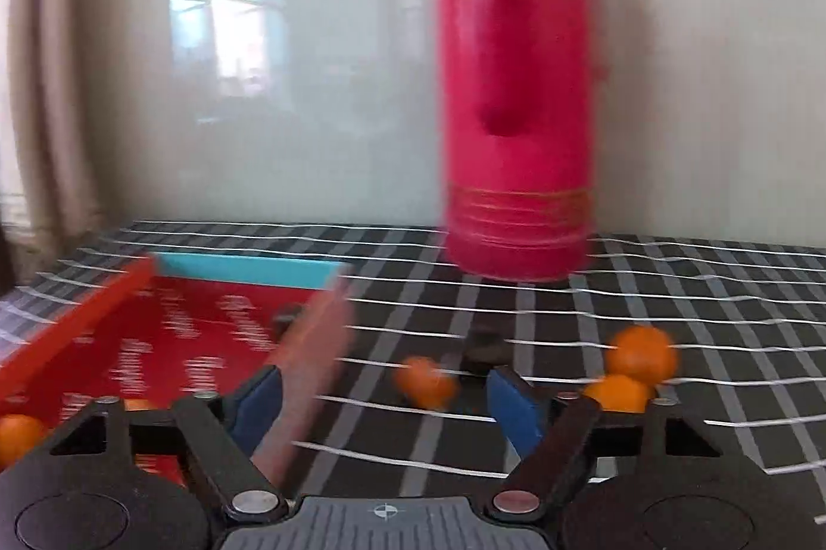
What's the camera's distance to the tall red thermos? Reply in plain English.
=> It's about 29.7 cm away.
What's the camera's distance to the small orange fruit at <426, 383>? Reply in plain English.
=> It's about 23.0 cm away.
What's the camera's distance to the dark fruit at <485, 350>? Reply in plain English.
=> It's about 25.1 cm away.
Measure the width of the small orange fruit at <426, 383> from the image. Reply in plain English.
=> Roughly 3.5 cm.
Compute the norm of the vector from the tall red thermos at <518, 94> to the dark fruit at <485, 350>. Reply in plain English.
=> Estimated: 18.4 cm.
